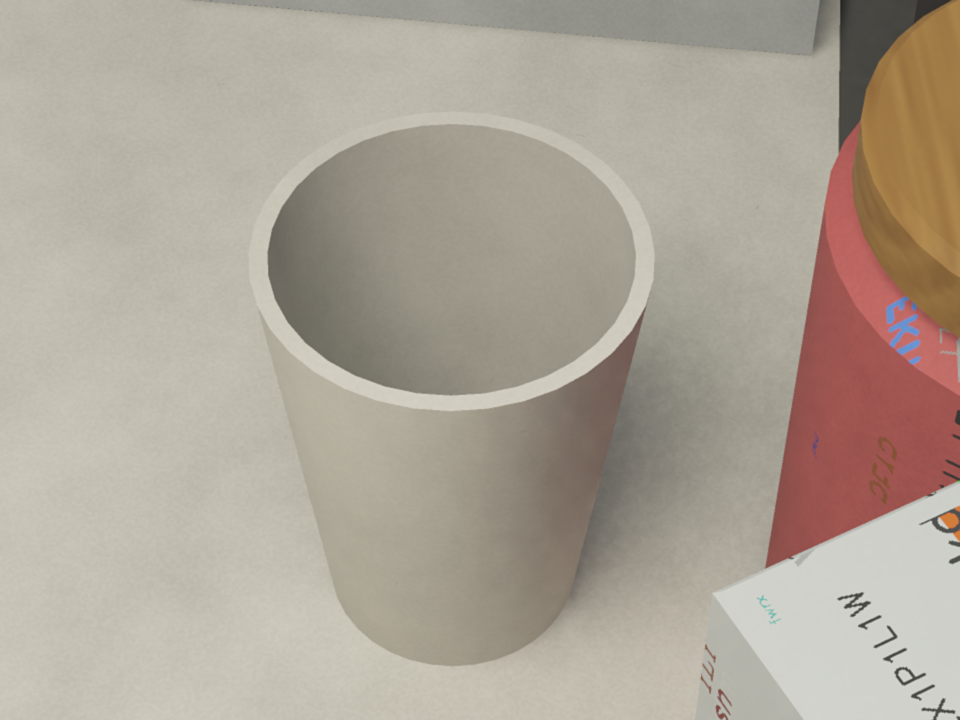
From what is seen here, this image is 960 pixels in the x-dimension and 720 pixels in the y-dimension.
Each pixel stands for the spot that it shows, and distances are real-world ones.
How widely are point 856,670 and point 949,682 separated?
0.010 metres

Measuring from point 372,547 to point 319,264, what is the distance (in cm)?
4.9

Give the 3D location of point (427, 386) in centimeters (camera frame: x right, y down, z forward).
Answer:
(-1.0, 0.5, 45.4)

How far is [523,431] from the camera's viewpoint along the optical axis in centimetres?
38.2

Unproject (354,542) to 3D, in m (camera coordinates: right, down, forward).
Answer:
(-0.022, 0.031, 0.418)

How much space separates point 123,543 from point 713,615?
7.99 inches

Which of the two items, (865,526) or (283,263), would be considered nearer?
(865,526)

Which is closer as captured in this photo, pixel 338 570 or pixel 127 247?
pixel 338 570

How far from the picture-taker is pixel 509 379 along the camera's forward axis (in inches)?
17.72

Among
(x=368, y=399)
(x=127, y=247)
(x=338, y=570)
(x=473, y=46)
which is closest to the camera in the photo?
(x=368, y=399)

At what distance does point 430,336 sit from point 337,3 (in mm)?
136

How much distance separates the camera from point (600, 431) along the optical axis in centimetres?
40.2

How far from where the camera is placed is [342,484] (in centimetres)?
40.3

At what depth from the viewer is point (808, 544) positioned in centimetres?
40.1

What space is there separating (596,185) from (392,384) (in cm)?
6.6

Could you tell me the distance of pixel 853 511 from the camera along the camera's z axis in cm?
38.1

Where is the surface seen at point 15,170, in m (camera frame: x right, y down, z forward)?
(-0.100, -0.041, 0.526)

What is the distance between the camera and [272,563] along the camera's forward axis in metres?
0.459

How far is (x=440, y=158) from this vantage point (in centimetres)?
41.8

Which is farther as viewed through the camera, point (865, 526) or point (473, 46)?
point (473, 46)

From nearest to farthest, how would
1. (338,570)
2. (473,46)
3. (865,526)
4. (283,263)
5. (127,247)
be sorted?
(865,526) → (283,263) → (338,570) → (127,247) → (473,46)

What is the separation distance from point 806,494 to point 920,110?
0.241 ft

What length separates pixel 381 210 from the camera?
16.61 inches
